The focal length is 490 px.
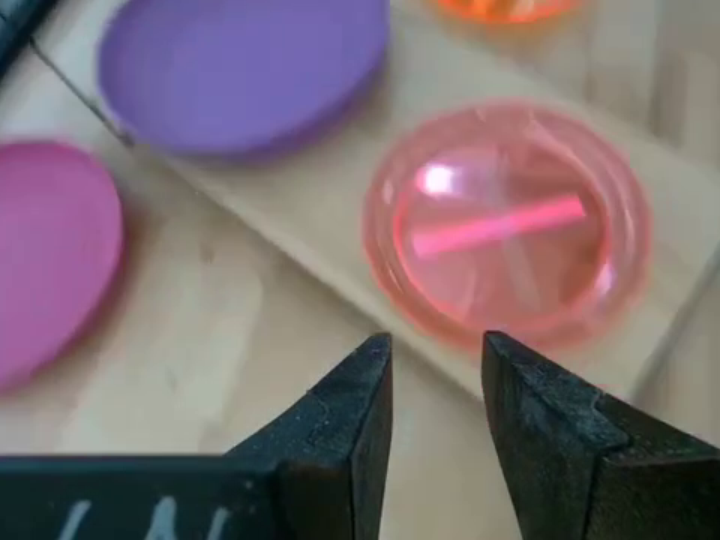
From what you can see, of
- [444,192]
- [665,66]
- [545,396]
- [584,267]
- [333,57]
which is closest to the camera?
[545,396]

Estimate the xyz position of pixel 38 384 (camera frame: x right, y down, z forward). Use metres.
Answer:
(-0.208, 0.075, 0.327)

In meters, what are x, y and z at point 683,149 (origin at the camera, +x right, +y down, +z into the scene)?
(0.231, -0.086, 0.329)

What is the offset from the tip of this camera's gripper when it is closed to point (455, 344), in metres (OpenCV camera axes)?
(0.032, 0.018, 0.140)

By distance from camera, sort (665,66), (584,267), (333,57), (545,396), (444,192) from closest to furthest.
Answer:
1. (545,396)
2. (584,267)
3. (444,192)
4. (333,57)
5. (665,66)

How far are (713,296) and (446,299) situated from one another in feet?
0.58

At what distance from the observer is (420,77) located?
335 millimetres

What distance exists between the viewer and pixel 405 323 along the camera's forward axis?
0.865ft

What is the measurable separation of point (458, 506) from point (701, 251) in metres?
0.19

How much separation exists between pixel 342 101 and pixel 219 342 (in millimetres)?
169

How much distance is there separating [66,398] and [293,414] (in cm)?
31.4

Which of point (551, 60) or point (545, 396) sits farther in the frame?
point (551, 60)

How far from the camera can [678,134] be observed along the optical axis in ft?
1.10

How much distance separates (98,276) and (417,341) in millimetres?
222

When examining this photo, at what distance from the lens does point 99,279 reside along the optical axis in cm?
33.2

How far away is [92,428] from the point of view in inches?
12.19

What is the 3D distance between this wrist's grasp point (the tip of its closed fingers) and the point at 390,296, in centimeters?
14.8

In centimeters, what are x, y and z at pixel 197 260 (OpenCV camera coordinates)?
(-11.3, -0.7, 34.9)

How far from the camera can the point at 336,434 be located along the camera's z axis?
0.06 m

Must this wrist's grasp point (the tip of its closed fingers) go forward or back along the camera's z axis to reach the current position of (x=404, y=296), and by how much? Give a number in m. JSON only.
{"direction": "forward", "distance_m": 0.143}

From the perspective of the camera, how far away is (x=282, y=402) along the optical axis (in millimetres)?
299

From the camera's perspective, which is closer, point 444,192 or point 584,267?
point 584,267

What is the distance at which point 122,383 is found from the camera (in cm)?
31.9

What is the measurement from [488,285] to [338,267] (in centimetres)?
8.6

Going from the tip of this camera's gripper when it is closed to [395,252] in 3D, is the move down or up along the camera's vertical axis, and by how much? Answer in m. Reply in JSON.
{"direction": "up", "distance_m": 0.029}

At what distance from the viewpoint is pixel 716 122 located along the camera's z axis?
0.34 meters

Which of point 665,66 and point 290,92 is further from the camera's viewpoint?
point 665,66
